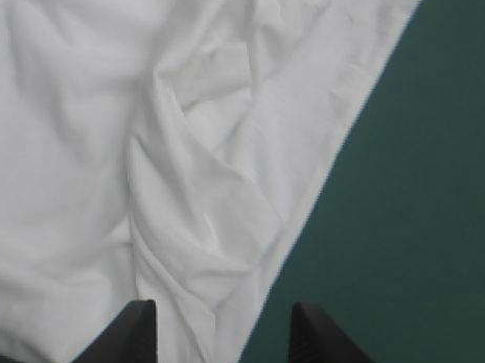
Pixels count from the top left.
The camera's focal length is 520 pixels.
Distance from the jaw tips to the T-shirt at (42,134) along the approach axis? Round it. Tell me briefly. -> 0.19 m or so.
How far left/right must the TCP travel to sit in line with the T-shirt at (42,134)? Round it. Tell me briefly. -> From here, 0.10 m to the left.
